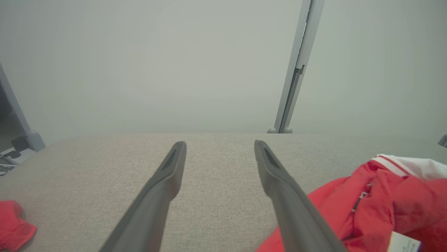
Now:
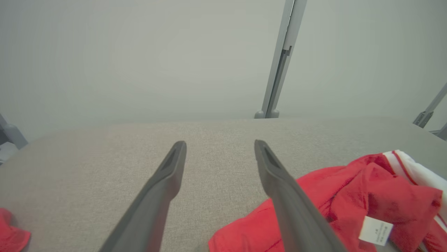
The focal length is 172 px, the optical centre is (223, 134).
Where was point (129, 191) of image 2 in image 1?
[137, 194]
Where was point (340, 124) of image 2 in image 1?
[357, 140]
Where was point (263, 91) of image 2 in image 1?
[275, 108]
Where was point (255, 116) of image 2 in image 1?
[267, 132]
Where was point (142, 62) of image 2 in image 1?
[160, 77]
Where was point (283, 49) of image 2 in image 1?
[296, 67]
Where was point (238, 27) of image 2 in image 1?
[252, 47]
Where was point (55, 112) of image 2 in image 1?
[76, 121]
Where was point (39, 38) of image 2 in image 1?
[70, 52]
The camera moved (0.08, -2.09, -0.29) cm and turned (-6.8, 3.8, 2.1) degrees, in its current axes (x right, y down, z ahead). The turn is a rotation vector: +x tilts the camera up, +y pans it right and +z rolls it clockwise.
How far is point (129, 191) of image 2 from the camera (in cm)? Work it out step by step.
In image 1: (137, 194)
Lens distortion: small
Corrected for the turn = (137, 194) rotated by (6.8, -3.8, -2.1) degrees = (128, 177)
Parallax in y = 177 - 191 = -14 px
Pixels from centre = 177 - 134 = 43 px
Depth = (focal length × move down - pixels from centre × move ahead) / parallax = (172 × (-2.09) - 43 × (-0.29)) / (-14) = (-359.48 - (-12.47)) / (-14) = -347.01 / (-14) = 24.8 cm
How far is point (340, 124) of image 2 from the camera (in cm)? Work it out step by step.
In image 1: (357, 140)
Lens distortion: small
Corrected for the turn = (357, 140) rotated by (6.8, -3.8, -2.1) degrees = (340, 115)
Parallax in y = 115 - 124 = -9 px, too small to triangulate
Depth ≈ 46.3 cm
